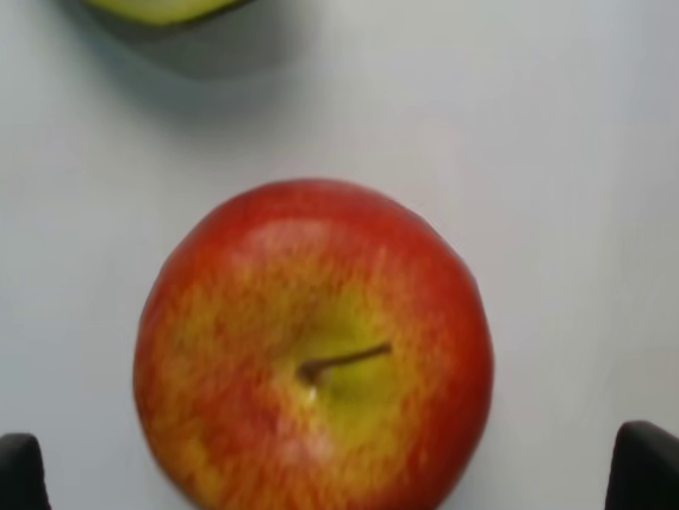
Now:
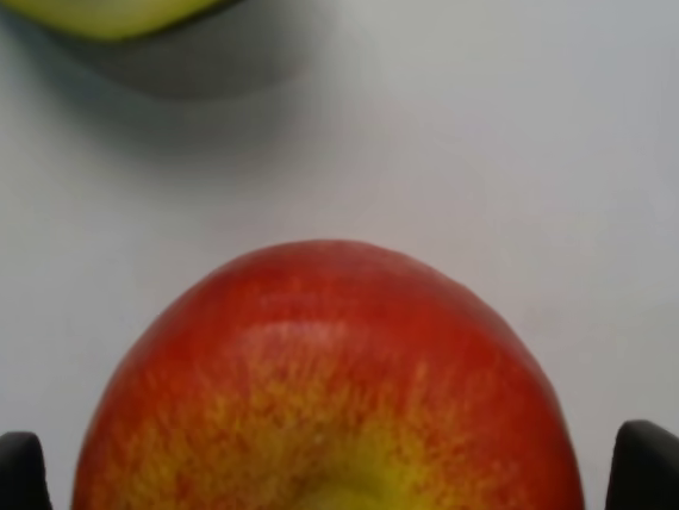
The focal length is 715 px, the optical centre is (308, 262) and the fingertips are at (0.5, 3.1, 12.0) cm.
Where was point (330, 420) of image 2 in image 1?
[320, 284]
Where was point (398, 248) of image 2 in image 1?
[367, 184]
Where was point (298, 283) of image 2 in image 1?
[299, 194]
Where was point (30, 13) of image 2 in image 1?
[97, 3]
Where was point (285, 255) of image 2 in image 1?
[288, 181]
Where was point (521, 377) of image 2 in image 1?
[448, 262]
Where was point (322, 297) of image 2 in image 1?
[316, 203]
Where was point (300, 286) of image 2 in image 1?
[301, 196]
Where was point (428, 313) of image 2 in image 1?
[388, 218]
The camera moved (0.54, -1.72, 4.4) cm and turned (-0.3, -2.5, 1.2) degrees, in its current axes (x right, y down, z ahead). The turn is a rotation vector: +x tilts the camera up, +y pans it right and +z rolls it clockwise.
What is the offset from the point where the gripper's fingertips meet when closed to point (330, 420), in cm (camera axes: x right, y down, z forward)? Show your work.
In image 1: (320, 284)
Lens distortion: small
Without the rotation = (320, 284) rotated by (0.3, 2.5, -1.2) degrees = (352, 280)
Parallax in y = 280 - 420 = -140 px
Pixels from centre = 280 - 262 = 18 px
Depth = (focal length · move down - pixels from centre · move ahead) / parallax = (715 · (-1.72) - 18 · 4.4) / (-140) = (-1229.8 - 79.2) / (-140) = -1309 / (-140) = 9.3 cm
Right of the camera = (x - centre x) · depth / focal length = (330 - 308) · 9.3 / 715 = 0.3 cm
Down from the camera = (y - centre y) · depth / focal length = (420 - 262) · 9.3 / 715 = 2.1 cm
From the fingertips = (right, down, depth) - fingertips = (0.3, 2.1, 9.3) - (0.5, 3.1, 12.0) = (-0.2, -1.0, -2.7) cm
Between the fingers? no
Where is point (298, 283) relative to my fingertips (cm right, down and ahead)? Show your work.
In image 1: (299, 194)
Lens distortion: small
Without the rotation = (299, 194) rotated by (0.3, 2.5, -1.2) degrees = (329, 190)
Parallax in y = 190 - 283 = -93 px
Pixels from centre = 190 - 262 = -72 px
Depth = (focal length · move down - pixels from centre · move ahead) / parallax = (715 · (-1.72) - (-72) · 4.4) / (-93) = (-1229.8 - (-316.8)) / (-93) = -913 / (-93) = 9.8 cm
Right of the camera = (x - centre x) · depth / focal length = (298 - 308) · 9.8 / 715 = -0.1 cm
Down from the camera = (y - centre y) · depth / focal length = (283 - 262) · 9.8 / 715 = 0.3 cm
From the fingertips = (right, down, depth) - fingertips = (-0.1, 0.3, 9.8) - (0.5, 3.1, 12.0) = (-0.6, -2.8, -2.2) cm
Between the fingers? no
